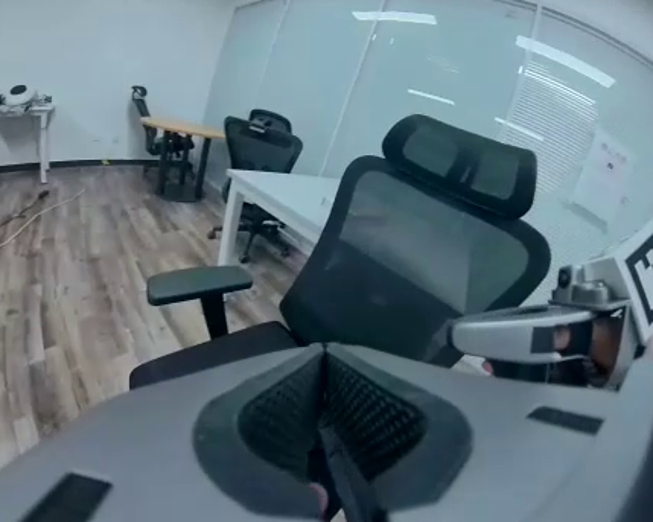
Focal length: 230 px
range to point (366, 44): 4.2 feet
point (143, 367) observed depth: 1.4 feet
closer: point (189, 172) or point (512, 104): point (512, 104)
